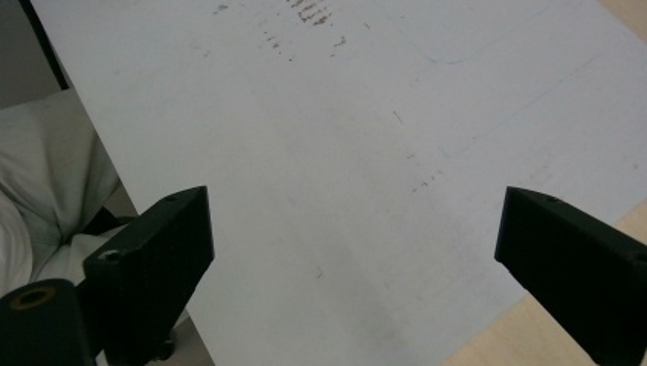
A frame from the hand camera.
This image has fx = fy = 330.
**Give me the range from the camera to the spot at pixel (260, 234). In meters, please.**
Around 0.272 meters.

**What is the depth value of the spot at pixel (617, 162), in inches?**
Around 11.7 inches.

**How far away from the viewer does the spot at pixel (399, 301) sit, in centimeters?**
Around 25.9 centimeters.

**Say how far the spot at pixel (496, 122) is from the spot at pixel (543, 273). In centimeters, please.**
Around 26.1 centimeters.

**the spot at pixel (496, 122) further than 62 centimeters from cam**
No.

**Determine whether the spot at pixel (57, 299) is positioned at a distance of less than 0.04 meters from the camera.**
No.

